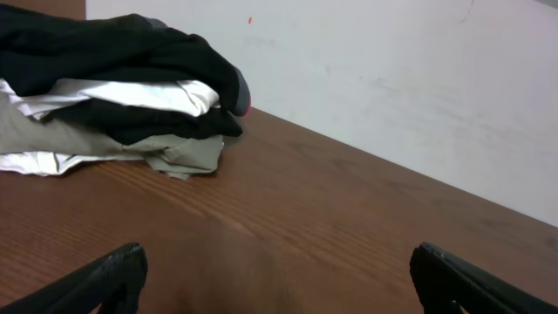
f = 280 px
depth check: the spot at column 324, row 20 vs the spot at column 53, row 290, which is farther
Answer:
The spot at column 324, row 20
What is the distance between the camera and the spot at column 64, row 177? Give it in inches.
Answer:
12.0 in
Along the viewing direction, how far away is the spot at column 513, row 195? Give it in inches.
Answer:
23.7 in
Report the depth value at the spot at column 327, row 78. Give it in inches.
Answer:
22.6 in
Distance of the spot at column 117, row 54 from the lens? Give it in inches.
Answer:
11.6 in
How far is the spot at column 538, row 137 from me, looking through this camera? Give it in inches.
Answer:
21.3 in
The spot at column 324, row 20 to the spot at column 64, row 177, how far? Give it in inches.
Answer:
18.8 in
